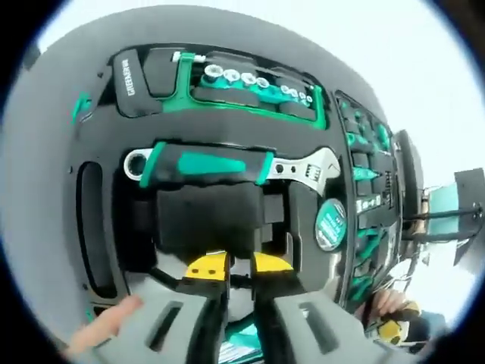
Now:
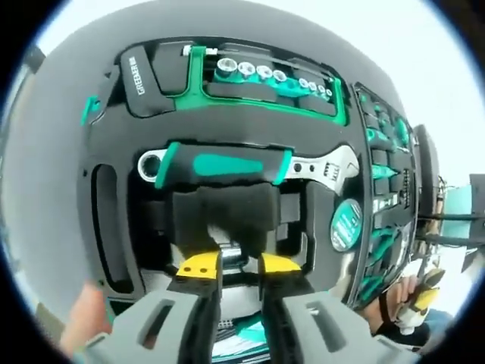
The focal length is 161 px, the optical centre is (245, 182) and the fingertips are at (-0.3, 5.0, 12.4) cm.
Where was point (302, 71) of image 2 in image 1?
[284, 79]
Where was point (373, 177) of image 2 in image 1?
[354, 179]
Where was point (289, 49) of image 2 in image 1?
[273, 59]
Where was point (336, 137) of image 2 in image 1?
[317, 140]
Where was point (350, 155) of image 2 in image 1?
[331, 157]
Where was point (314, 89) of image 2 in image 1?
[295, 96]
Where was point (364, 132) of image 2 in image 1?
[344, 136]
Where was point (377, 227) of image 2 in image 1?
[361, 227]
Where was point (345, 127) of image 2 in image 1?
[325, 130]
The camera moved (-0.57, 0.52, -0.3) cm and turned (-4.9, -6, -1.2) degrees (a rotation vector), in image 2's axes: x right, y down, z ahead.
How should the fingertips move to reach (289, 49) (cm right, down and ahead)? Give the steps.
In image 1: (273, 59)
Lens distortion: too large to triangulate
Depth by eye ≈ 13.4 cm
Right of the camera ≈ 5.1 cm
Down from the camera ≈ -15.4 cm
Offset = (right, down, depth) − fingertips = (5.1, -15.4, 13.4) − (-0.3, 5.0, 12.4) = (5.4, -20.4, 1.0) cm
If I closed now, would that point be between the fingertips? no
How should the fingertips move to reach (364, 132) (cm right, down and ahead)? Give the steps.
In image 1: (344, 136)
Lens distortion: too large to triangulate
Depth by eye ≈ 15.0 cm
Right of the camera ≈ 14.5 cm
Down from the camera ≈ -6.1 cm
Offset = (right, down, depth) − fingertips = (14.5, -6.1, 15.0) − (-0.3, 5.0, 12.4) = (14.8, -11.1, 2.6) cm
If I closed now, would that point be between the fingertips? no
